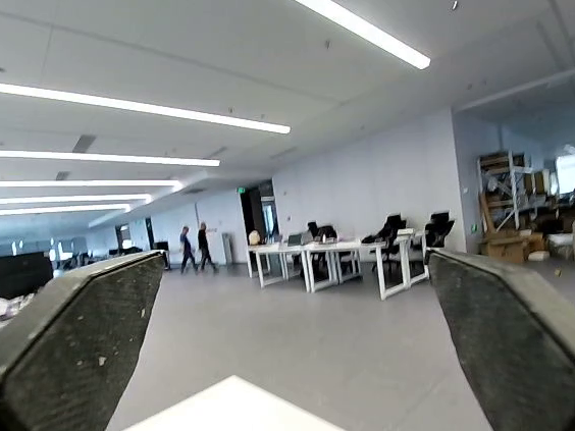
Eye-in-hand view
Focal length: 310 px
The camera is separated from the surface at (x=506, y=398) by 59 mm.
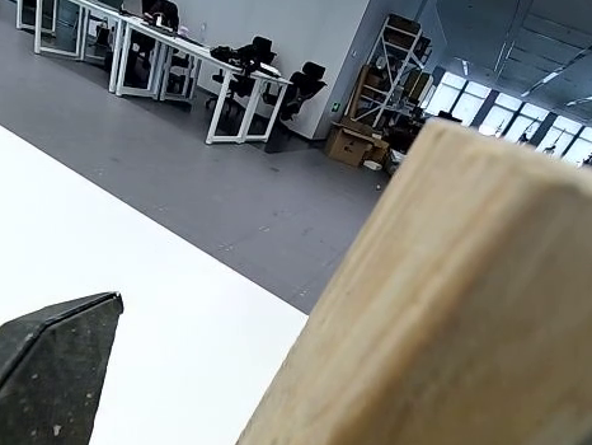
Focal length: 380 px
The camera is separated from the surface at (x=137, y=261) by 409 mm.
